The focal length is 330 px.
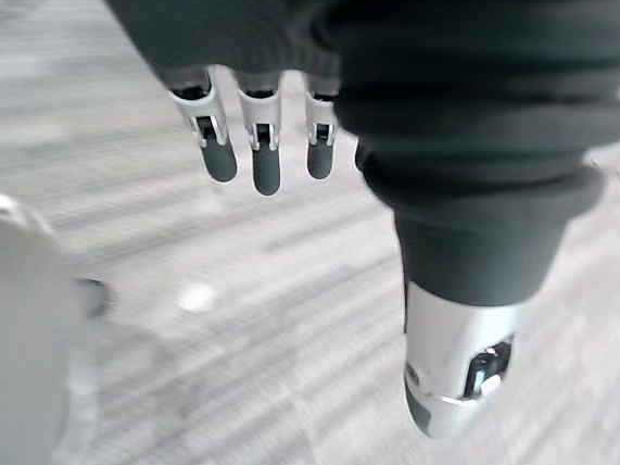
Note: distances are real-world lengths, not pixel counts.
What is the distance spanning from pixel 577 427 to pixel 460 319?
1338 mm

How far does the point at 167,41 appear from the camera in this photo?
6.7 cm

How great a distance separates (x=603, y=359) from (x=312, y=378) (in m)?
1.123

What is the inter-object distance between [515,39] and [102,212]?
24.46 inches

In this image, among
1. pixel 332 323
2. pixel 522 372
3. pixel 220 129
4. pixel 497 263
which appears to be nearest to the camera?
pixel 497 263

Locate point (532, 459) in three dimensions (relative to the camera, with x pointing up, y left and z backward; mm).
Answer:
(-621, -611, -851)

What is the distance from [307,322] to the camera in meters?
0.651

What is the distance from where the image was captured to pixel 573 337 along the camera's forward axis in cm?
102.7

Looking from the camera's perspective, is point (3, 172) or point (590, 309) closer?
point (3, 172)

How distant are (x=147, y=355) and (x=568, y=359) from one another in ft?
3.909

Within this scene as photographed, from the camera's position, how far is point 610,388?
3.549 ft

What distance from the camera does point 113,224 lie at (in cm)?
54.8

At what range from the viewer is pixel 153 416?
1.688 feet

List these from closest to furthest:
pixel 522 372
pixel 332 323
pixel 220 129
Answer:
pixel 220 129, pixel 332 323, pixel 522 372

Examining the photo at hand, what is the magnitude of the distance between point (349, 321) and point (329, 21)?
2.234 ft

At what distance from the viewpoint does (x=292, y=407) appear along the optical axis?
1.986ft

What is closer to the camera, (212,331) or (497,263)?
(497,263)

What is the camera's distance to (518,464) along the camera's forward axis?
82.4 centimetres

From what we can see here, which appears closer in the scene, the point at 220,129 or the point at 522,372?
the point at 220,129

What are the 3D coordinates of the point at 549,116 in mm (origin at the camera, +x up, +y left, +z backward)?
(16, -33, -45)

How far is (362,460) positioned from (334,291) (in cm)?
34.3

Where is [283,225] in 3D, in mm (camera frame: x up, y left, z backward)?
(14, 53, -668)

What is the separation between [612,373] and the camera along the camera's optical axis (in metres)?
1.101
